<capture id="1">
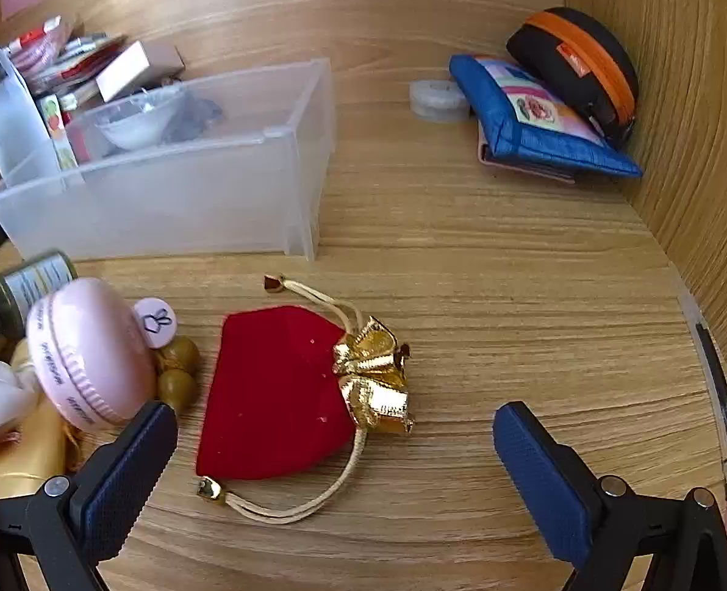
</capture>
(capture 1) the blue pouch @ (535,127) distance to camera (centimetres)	22
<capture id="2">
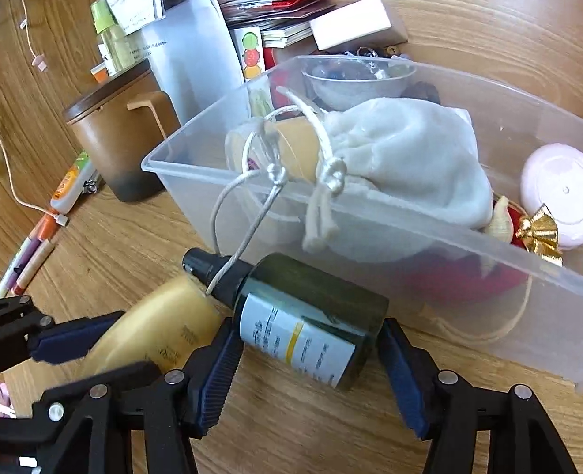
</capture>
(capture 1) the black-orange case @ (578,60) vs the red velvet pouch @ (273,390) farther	black-orange case
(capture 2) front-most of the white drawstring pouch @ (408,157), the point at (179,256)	white drawstring pouch @ (408,157)
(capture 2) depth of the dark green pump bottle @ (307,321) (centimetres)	9
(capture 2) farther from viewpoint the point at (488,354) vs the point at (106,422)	point at (488,354)
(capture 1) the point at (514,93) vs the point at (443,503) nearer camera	point at (443,503)
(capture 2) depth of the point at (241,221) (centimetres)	11
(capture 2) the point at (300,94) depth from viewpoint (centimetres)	21
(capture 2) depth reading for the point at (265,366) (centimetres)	12
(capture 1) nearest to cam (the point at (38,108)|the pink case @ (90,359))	pink case @ (90,359)
